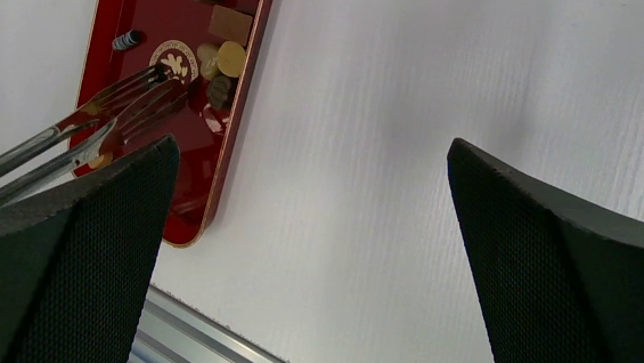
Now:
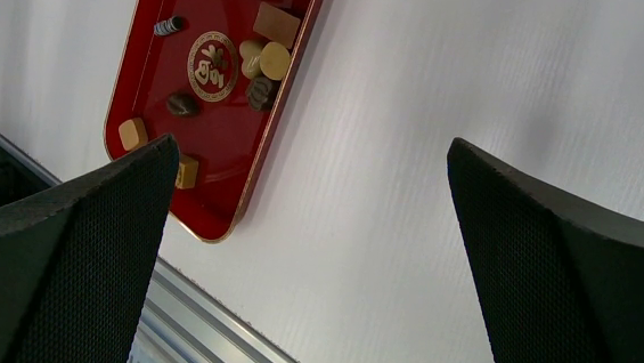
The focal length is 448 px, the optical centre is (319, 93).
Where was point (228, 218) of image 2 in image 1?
[197, 221]
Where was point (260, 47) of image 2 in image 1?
[216, 48]
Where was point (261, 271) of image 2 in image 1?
[235, 271]
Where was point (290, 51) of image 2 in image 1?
[245, 48]
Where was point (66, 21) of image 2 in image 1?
[23, 48]
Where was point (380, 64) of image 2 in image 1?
[331, 52]
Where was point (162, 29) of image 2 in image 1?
[121, 43]
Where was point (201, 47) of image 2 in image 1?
[160, 57]
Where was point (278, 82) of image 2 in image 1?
[236, 79]
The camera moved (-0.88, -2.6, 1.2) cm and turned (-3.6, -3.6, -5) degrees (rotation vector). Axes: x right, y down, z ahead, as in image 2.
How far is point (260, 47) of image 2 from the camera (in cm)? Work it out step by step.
Same point in image 1: (216, 48)
Lens distortion: small
Corrected for the turn = (216, 48) rotated by (3.6, 3.6, 5) degrees = (250, 13)
Parallax in y = 13 − 47 = -34 px
Pixels from centre = 13 − 93 = -80 px
Depth = (focal length × move down − pixels from centre × move ahead) / parallax = (448 × (-2.6) − (-80) × 1.2) / (-34) = (-1164.8 − (-96)) / (-34) = -1068.8 / (-34) = 31.4 cm
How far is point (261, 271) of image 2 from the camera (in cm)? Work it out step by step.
Same point in image 1: (235, 271)
Lens distortion: small
Corrected for the turn = (235, 271) rotated by (3.6, 3.6, 5) degrees = (252, 231)
Parallax in y = 231 − 271 = -40 px
Pixels from centre = 231 − 93 = 138 px
Depth = (focal length × move down − pixels from centre × move ahead) / parallax = (448 × (-2.6) − 138 × 1.2) / (-40) = (-1164.8 − 165.6) / (-40) = -1330.4 / (-40) = 33.3 cm
